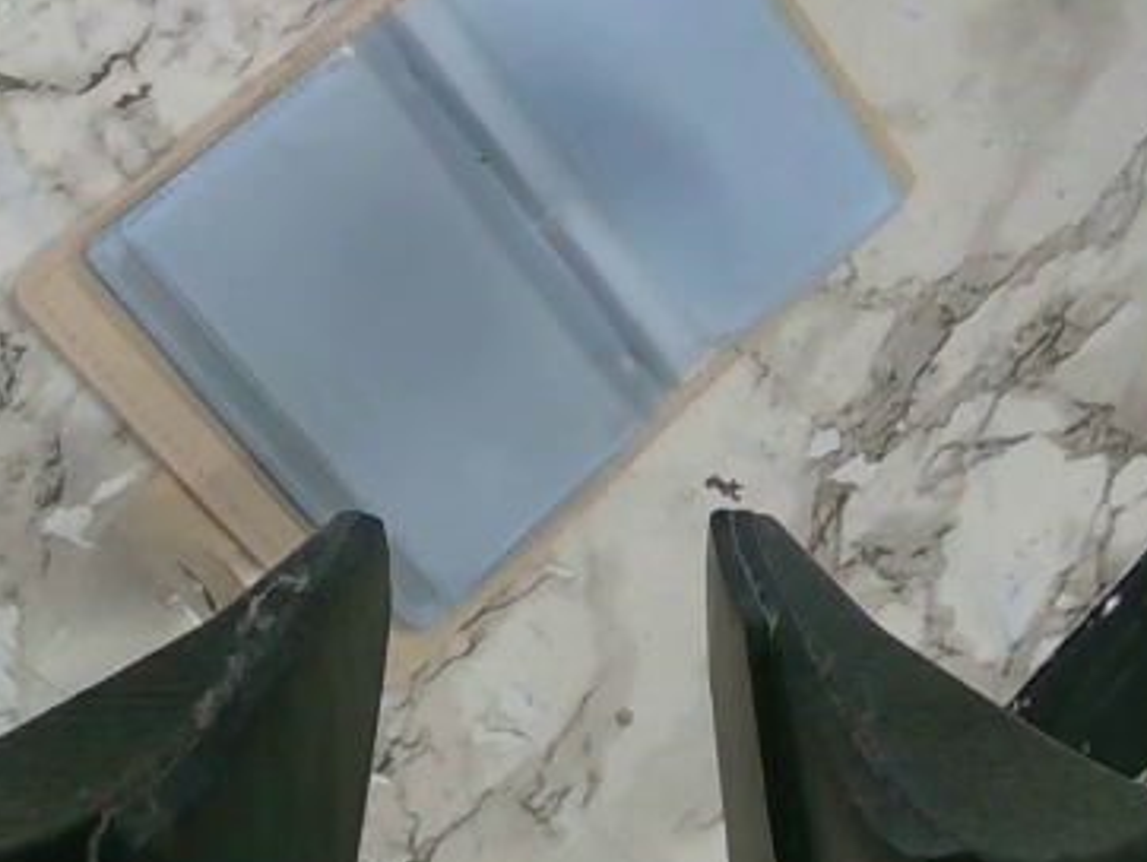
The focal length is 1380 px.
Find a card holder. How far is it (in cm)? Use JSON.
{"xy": [489, 229], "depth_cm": 26.0}
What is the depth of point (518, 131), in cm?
26.1
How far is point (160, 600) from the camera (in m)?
0.252
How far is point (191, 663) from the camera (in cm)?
10.0
